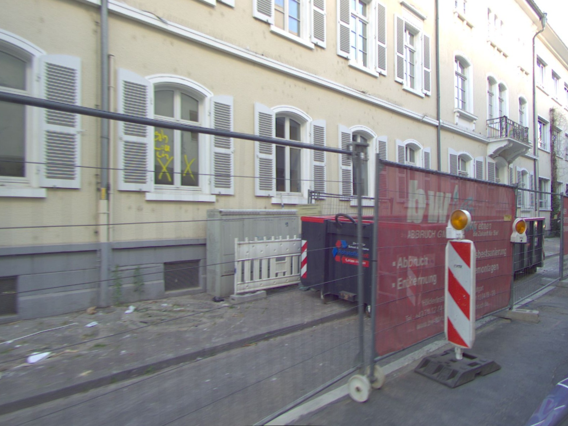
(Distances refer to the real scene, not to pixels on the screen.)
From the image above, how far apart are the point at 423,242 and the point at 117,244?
15.8ft

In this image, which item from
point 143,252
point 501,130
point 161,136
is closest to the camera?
point 143,252

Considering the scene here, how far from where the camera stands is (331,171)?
9.49m

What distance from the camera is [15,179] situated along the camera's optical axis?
17.4ft

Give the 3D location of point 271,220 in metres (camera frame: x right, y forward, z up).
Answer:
(-0.26, 7.28, -0.16)

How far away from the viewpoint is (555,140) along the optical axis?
24565 millimetres

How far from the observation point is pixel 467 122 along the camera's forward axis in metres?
15.0

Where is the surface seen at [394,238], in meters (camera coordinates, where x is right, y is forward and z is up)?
(1.06, 3.38, -0.24)

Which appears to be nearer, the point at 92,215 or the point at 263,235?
the point at 92,215

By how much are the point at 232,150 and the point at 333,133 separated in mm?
3318

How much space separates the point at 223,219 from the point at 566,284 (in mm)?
7434

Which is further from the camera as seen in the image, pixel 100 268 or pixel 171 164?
pixel 171 164

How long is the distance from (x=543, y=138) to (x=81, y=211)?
27.8 metres

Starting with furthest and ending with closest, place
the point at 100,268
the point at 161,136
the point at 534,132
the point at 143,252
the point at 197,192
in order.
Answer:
the point at 534,132 > the point at 197,192 > the point at 161,136 > the point at 143,252 > the point at 100,268

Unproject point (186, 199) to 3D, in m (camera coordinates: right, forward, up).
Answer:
(-1.86, 6.79, 0.25)

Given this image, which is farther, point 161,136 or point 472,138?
point 472,138

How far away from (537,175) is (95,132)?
79.4 ft

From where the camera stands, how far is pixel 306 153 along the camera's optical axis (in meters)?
9.04

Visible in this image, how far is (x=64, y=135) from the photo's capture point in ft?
18.0

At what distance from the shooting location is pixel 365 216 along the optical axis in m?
3.00

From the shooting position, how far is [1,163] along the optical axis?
522cm

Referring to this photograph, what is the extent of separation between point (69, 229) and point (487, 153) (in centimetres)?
1704

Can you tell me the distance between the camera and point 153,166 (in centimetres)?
640
